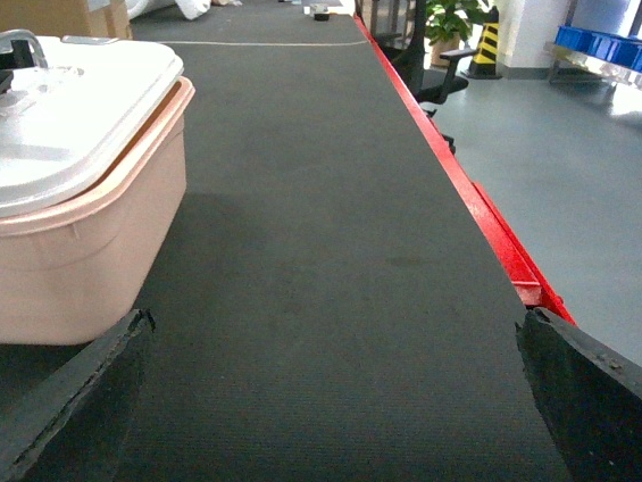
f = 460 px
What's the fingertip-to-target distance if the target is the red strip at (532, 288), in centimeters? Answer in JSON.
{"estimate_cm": 43.2}
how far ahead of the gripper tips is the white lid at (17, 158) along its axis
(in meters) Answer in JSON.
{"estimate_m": 0.196}
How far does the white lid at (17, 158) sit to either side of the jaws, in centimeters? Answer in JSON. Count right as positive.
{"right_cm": -19.1}
